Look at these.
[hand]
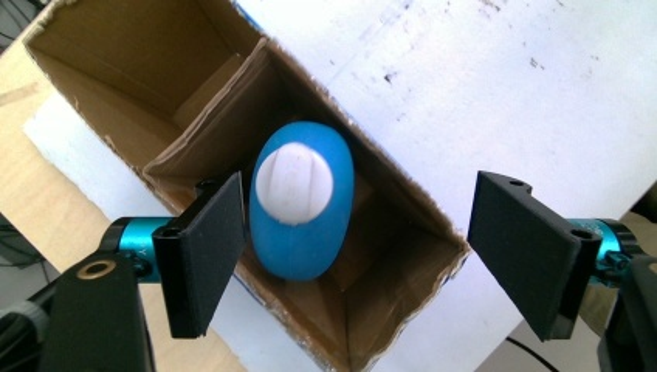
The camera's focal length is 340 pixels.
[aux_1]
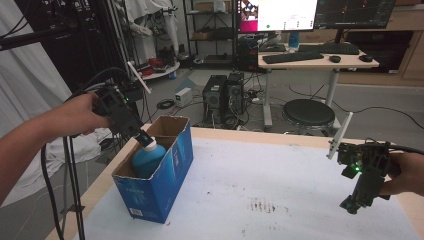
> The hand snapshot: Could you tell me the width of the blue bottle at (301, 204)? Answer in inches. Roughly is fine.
2 in
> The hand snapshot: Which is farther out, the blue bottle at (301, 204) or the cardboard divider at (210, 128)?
the cardboard divider
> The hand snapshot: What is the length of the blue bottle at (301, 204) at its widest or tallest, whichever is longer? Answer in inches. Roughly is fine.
3 in
